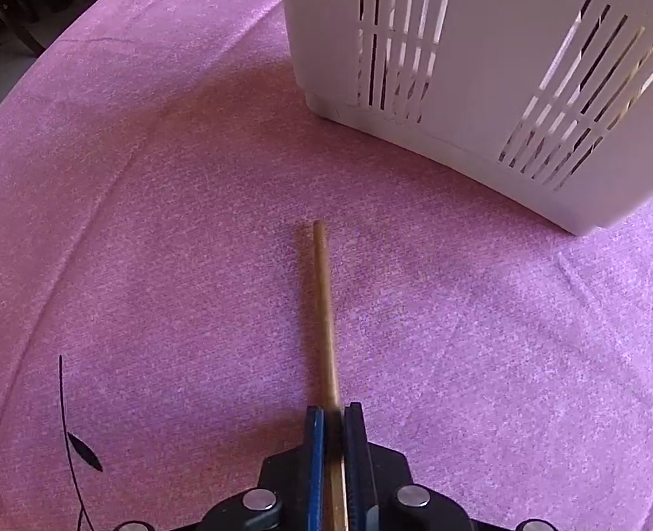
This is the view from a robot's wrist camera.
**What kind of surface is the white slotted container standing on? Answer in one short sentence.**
It is standing on a pinkish-purple cloth.

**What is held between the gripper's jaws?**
A thin wooden stick

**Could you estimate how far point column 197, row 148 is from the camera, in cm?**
16.2

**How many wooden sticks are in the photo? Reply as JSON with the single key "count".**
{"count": 1}

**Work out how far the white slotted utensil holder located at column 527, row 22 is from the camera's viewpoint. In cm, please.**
7.6

